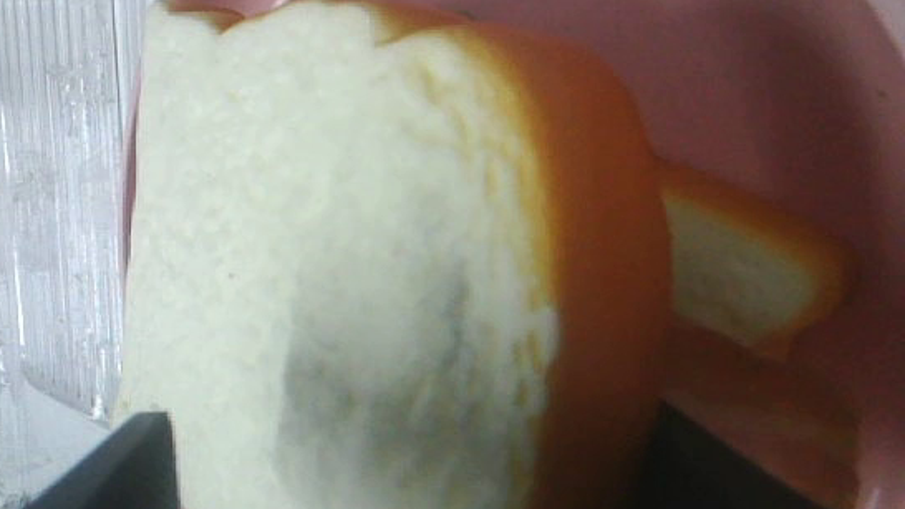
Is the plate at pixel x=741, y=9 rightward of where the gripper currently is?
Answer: Yes
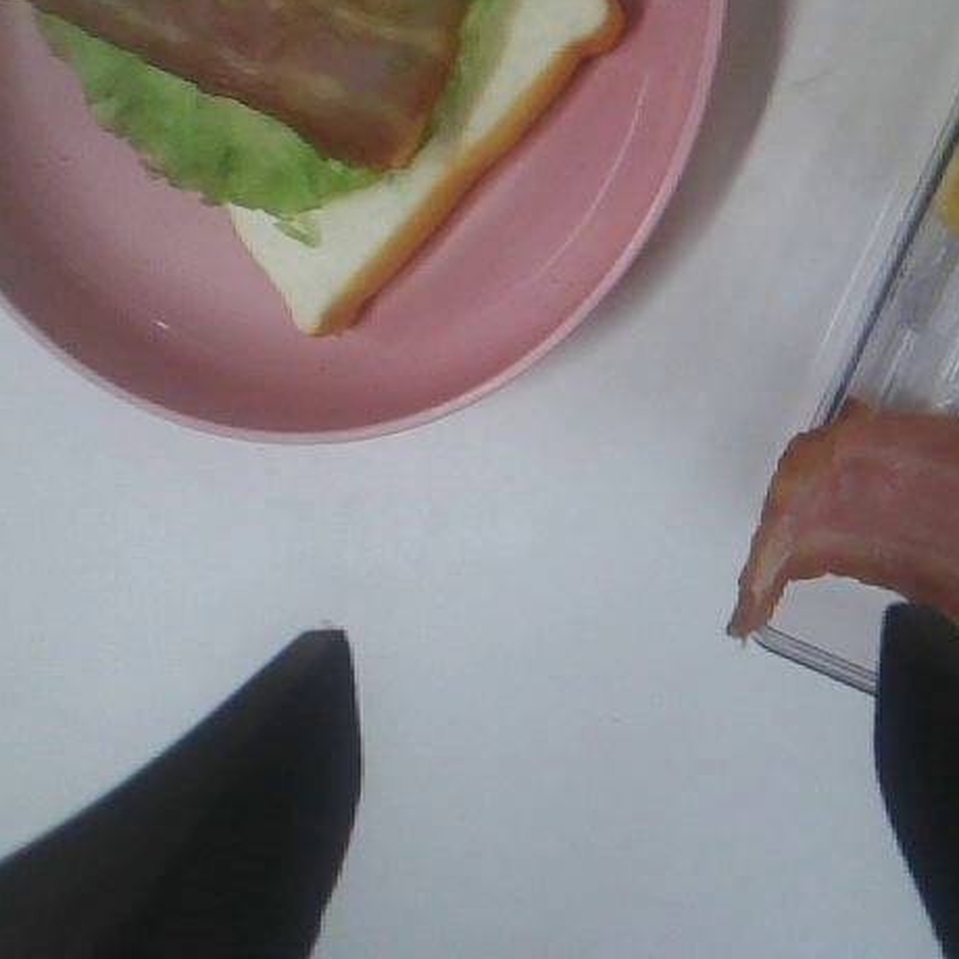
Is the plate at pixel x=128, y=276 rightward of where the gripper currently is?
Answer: No
